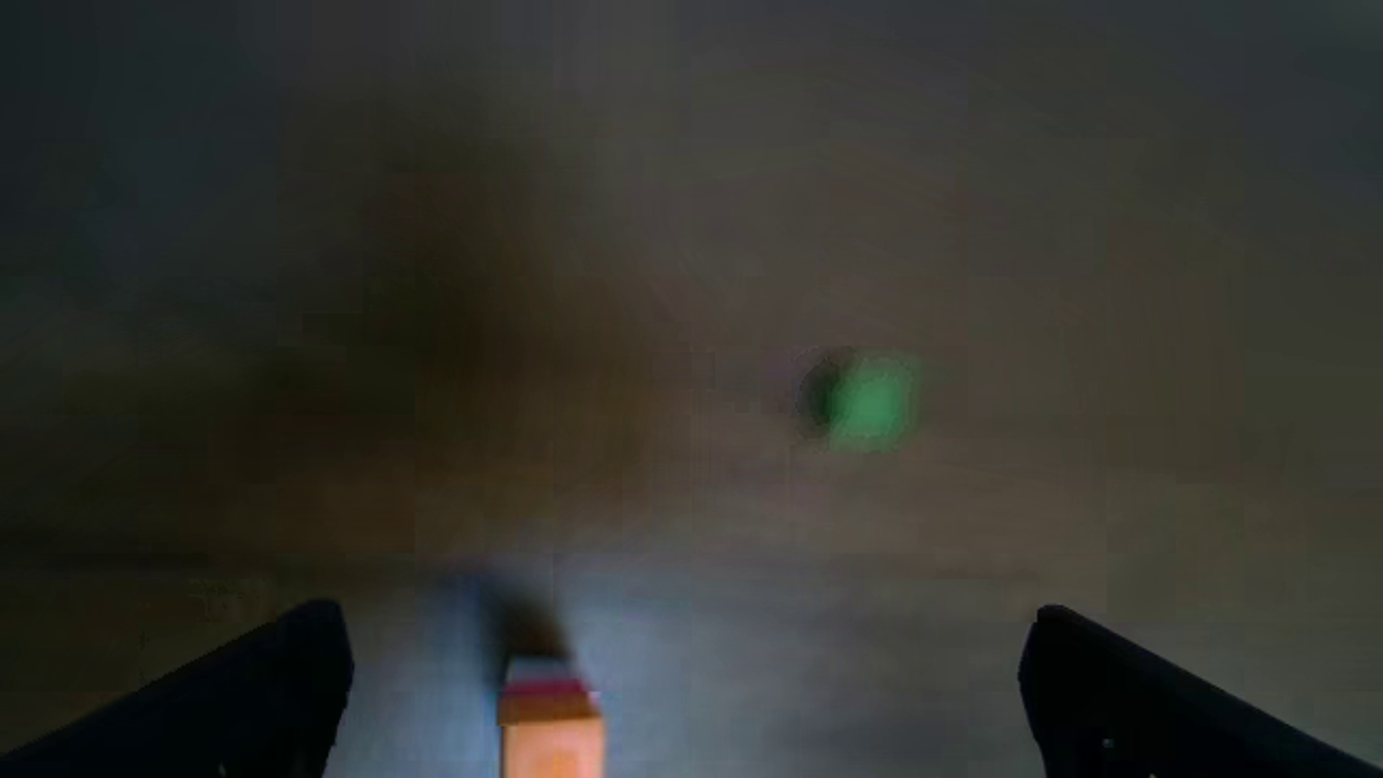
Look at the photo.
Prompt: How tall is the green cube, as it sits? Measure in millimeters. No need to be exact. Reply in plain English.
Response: It stands 24 millimetres high.

